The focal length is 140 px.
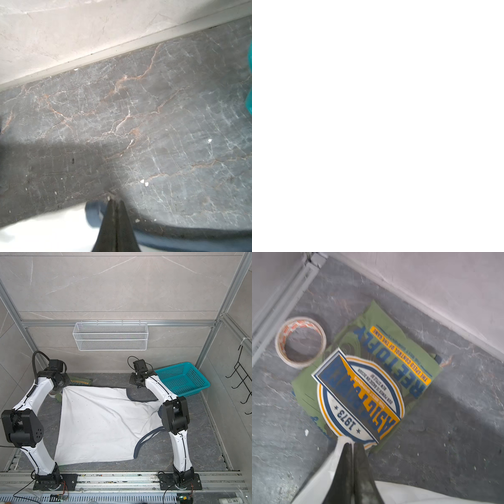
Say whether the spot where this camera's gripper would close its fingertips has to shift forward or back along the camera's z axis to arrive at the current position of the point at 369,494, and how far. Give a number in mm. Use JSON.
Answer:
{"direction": "back", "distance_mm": 34}

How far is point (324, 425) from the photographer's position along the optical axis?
8.59 inches

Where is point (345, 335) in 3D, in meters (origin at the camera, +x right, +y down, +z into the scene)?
(-0.057, -0.070, 0.238)

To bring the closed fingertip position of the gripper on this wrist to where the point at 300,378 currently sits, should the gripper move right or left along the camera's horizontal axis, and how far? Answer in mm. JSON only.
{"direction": "left", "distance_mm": 108}

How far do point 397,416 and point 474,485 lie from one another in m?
0.210

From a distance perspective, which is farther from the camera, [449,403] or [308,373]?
[449,403]

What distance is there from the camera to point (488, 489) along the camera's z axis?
32.4 centimetres

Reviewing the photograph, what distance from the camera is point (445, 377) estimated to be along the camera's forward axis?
0.329 meters

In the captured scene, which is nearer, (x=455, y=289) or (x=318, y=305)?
(x=318, y=305)

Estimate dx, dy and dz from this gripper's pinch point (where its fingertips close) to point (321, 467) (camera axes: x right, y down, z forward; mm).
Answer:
(-84, 102, 149)

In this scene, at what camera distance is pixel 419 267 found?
0.296 m

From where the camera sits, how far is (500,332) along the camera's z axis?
13.95 inches

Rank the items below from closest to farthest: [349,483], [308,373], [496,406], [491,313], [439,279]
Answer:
[349,483] → [308,373] → [439,279] → [491,313] → [496,406]

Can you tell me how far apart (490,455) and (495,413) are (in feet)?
0.264

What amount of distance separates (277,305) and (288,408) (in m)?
0.205

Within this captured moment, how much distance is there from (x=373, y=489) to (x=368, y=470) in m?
0.010

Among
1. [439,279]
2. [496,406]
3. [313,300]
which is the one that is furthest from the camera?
[496,406]

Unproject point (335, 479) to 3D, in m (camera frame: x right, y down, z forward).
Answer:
(-0.020, 0.044, 0.064)

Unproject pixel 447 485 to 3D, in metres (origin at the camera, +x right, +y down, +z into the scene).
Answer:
(0.128, 0.190, 0.302)

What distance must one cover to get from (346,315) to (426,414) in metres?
0.252

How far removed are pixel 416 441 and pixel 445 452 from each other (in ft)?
0.199

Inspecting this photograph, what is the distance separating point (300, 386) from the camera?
0.682ft

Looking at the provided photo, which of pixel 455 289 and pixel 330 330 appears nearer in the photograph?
pixel 330 330

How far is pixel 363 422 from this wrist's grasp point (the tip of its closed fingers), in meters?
0.138

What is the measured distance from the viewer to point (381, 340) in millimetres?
260

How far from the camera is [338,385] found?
0.749 feet

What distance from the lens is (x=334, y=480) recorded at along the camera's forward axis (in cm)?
6.3
